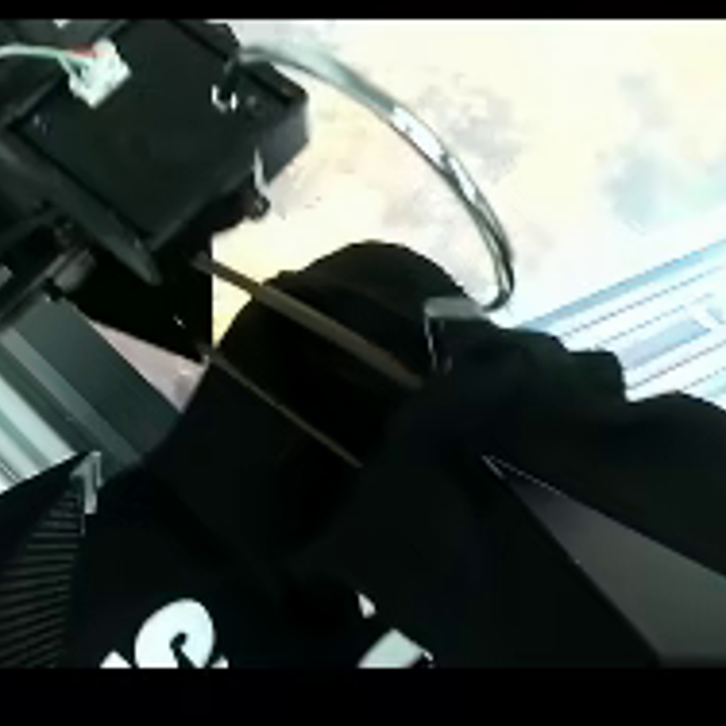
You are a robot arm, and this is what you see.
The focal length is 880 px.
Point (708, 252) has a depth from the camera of 467 mm.
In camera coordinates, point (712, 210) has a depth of 471 mm.
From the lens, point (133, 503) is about 471 mm away.
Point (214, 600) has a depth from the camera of 455 mm.
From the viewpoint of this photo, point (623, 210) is 479 mm away.
